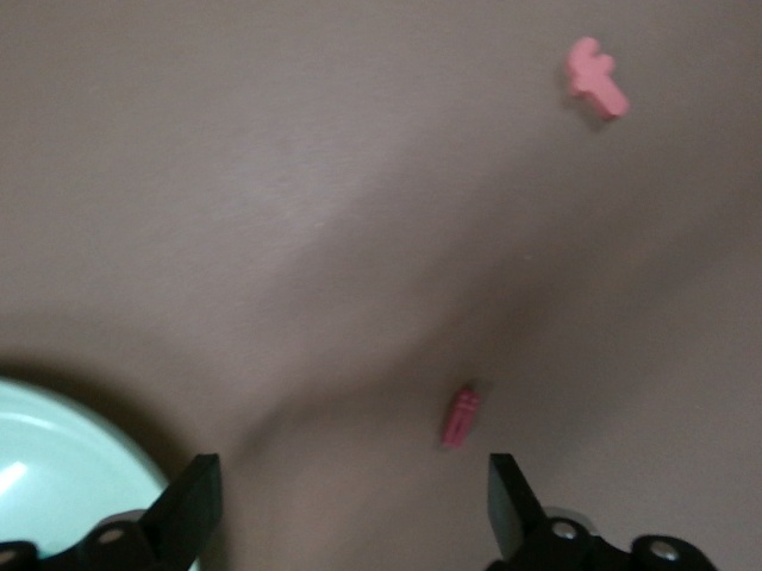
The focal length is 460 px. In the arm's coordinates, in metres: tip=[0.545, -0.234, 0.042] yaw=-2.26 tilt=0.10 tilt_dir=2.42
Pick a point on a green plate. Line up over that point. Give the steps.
Green plate: at (73, 472)
Spot straight below the gripper: (362, 405)
Error right in the image ≈ -0.132 m
Error up in the image ≈ -0.026 m
Image right, in the arm's axes = (cos(yaw), sin(yaw)) = (cos(-2.26), sin(-2.26)) = (-0.636, -0.772)
Image up, in the arm's axes = (-sin(yaw), cos(yaw)) = (0.772, -0.636)
Move = error right × image right + error up × image up = -0.132 × (-0.636, -0.772) + (-0.026) × (0.772, -0.636) = (0.064, 0.118) m
New position = tip + move = (0.545, -0.234) + (0.064, 0.118) = (0.609, -0.116) m
Distance to move = √(0.064² + 0.118²) = 0.134 m
Lined up before moving (within 0.02 m)? 0.134 ≥ 0.02, so no
